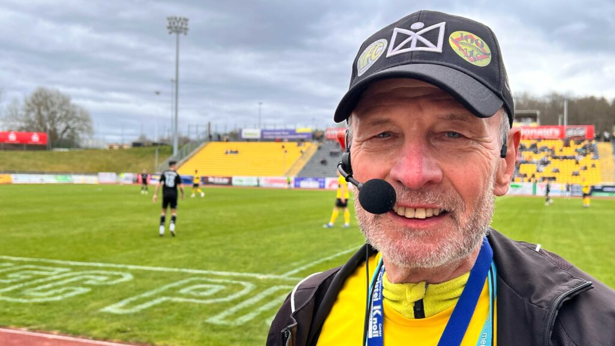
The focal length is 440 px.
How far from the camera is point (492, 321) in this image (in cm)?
146

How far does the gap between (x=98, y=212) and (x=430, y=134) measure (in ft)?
63.1

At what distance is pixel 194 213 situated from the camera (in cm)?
1880

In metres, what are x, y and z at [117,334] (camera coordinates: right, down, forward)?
(-2.20, 1.88, 5.10)

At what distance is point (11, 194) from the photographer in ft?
94.2

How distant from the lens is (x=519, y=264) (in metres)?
1.54

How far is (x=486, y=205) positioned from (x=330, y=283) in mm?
760

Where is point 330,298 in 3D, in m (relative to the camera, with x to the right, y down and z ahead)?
(0.10, 0.52, 1.83)

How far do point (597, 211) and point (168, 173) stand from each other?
2107cm

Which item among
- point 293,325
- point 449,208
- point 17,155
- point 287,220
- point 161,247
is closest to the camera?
point 449,208

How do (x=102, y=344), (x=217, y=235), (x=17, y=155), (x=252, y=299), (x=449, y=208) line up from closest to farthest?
(x=449, y=208), (x=102, y=344), (x=252, y=299), (x=217, y=235), (x=17, y=155)

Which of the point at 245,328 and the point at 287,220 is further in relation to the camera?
the point at 287,220

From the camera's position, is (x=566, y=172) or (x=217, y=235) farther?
(x=566, y=172)

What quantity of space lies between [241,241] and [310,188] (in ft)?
118

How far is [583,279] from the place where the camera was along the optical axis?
140 centimetres

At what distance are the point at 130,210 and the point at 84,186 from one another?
1015 inches

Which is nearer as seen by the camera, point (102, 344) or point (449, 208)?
point (449, 208)

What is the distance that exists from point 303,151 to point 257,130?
10479 millimetres

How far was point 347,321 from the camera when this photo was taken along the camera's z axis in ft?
5.82

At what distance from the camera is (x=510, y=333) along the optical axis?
54.1 inches

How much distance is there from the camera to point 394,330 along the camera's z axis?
1.58 meters

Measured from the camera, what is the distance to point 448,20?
1455mm

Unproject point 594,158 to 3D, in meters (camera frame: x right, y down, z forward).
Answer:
(32.12, -1.65, 49.22)
